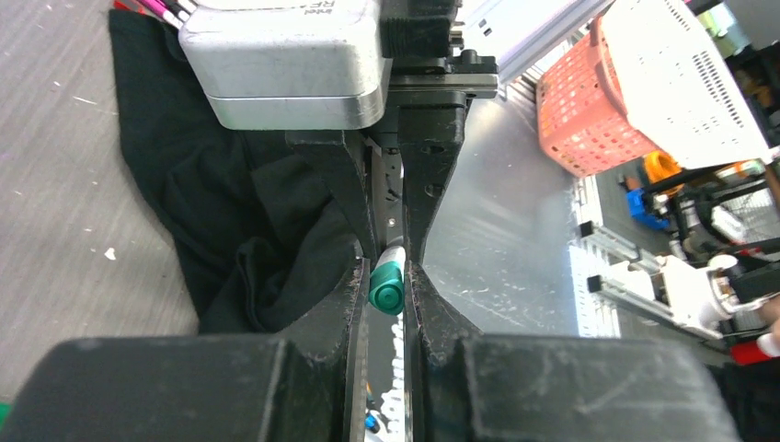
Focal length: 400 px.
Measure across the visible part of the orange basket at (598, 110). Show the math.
True size ≈ 24.9 cm
Edges: (553, 65), (610, 168)
Size in the image = sqrt((610 - 553)^2 + (168 - 65)^2) = 118 px
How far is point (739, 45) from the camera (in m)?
3.466
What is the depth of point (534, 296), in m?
0.628
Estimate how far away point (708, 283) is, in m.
0.803
